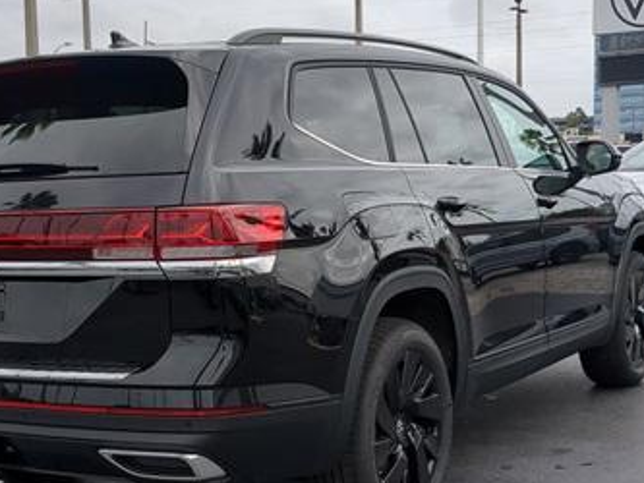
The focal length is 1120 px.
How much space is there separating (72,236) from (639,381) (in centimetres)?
454

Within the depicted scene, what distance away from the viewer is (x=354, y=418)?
3.73m

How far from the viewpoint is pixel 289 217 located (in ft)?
11.4

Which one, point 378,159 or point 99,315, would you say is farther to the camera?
point 378,159

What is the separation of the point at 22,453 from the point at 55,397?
8.9 inches

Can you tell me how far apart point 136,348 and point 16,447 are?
522 millimetres

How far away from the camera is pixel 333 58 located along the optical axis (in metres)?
4.25

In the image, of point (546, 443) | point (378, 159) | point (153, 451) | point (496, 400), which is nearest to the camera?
point (153, 451)

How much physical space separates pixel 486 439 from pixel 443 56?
6.29ft

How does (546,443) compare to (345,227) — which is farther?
(546,443)

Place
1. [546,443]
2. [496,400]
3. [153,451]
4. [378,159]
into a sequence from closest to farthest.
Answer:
[153,451]
[378,159]
[546,443]
[496,400]

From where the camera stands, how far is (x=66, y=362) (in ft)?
11.1

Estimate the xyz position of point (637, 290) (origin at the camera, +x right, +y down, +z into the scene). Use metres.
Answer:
(1.87, 0.30, 6.80)

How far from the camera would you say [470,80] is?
5315 mm

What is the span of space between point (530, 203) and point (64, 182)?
2525 mm

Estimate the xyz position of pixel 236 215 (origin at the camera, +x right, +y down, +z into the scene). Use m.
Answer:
(-0.25, -0.08, 3.32)

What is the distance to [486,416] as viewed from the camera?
6191 mm

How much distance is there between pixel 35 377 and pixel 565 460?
9.25 ft

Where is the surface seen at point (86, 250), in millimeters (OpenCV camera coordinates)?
(-712, 25, 3341)

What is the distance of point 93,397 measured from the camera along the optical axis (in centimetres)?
331

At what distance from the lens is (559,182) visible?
224 inches

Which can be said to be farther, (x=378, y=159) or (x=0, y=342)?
(x=378, y=159)

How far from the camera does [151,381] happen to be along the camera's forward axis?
3271 mm
